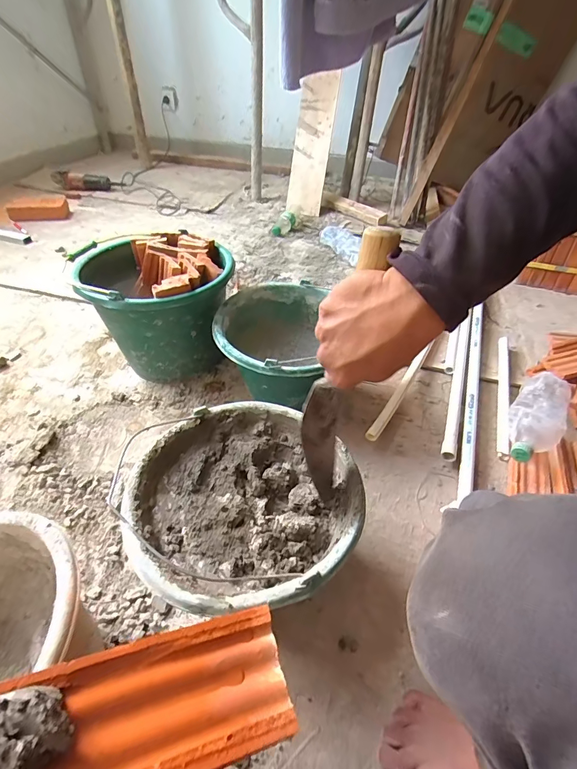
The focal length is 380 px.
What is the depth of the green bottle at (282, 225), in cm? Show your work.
Opposite edges: (292, 212), (276, 236)
Real span ~ 11.1 cm
Apparent span = sqrt((292 - 276)**2 + (236 - 212)**2) = 29 px
Distance = focal length * real span / apparent span = 380 * 11.1 / 29 = 145.4 cm
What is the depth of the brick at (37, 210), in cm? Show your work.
Opposite edges: (5, 210), (69, 208)
Real span ~ 24.7 cm
Apparent span = sqrt((69 - 5)**2 + (210 - 208)**2) = 64 px
Distance = focal length * real span / apparent span = 380 * 24.7 / 64 = 146.7 cm
